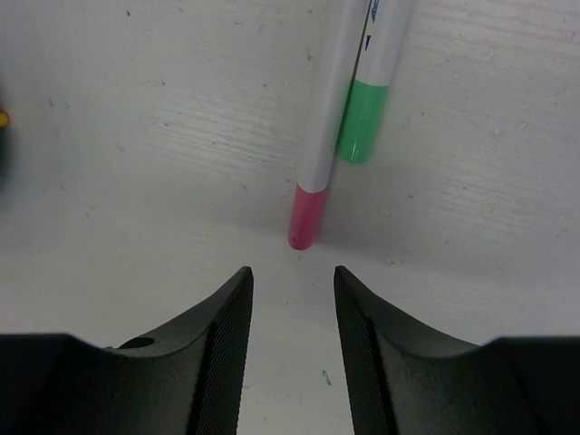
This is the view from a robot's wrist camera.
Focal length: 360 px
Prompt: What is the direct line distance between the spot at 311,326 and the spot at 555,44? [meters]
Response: Around 0.162 m

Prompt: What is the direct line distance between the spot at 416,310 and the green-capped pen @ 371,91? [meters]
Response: Around 0.109 m

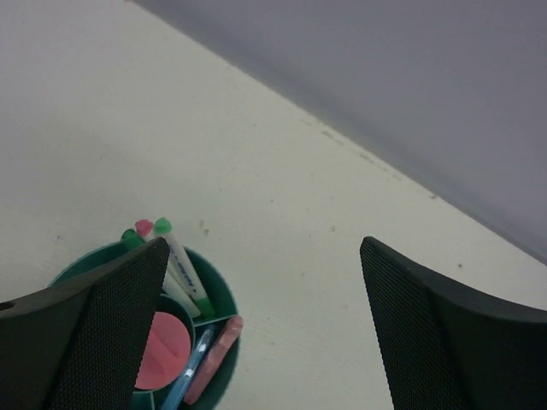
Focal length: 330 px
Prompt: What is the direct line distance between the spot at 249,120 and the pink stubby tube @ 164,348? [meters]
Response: Around 0.342 m

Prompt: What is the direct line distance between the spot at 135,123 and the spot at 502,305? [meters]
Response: Around 0.394 m

